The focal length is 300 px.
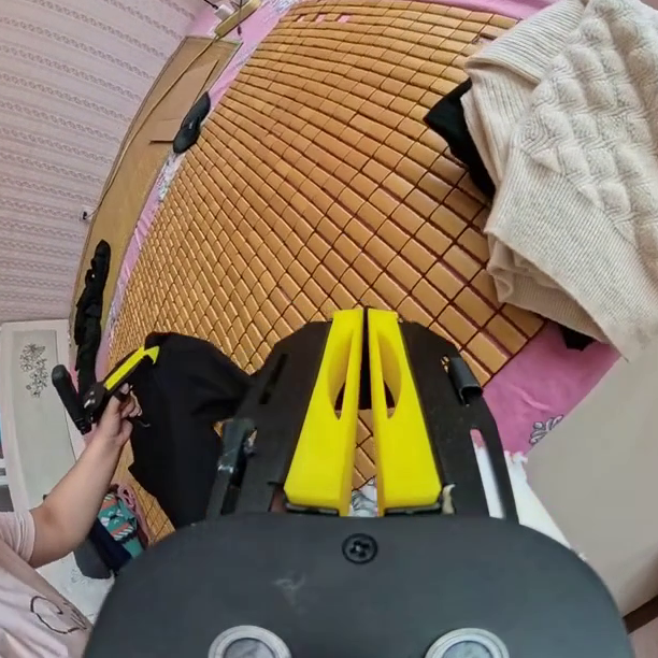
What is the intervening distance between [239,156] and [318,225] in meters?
0.218

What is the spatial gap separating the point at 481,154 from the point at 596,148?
0.234 feet

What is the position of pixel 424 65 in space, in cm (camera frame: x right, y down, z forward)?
(9.0, -26.9, 22.3)

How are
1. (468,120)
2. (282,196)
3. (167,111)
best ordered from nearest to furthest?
(468,120) < (282,196) < (167,111)

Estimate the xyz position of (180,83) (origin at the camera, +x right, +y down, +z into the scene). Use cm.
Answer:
(-46.3, -70.1, 64.5)

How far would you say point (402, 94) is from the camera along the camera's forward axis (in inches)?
9.40

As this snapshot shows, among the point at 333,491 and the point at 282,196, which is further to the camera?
the point at 282,196

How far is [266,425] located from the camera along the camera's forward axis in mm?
74

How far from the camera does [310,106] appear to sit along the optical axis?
1.027 ft

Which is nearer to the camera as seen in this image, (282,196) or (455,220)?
(455,220)

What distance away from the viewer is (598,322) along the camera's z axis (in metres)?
0.121

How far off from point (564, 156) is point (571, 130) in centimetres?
1.9

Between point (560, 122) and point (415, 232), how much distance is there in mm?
141

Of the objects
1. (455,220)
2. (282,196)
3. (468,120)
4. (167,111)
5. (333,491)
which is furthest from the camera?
(167,111)

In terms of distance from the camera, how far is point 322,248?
0.947 ft

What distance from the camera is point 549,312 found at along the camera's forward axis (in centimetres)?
15.1

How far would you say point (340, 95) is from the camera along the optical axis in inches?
11.16

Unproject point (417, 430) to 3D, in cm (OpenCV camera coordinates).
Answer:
(2.1, 2.5, 7.0)

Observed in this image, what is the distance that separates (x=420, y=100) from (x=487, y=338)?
23.0 cm

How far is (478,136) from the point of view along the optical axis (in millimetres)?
148

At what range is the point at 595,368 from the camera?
0.502 feet

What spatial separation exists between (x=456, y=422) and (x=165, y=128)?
0.931 meters

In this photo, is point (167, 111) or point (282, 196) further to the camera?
point (167, 111)
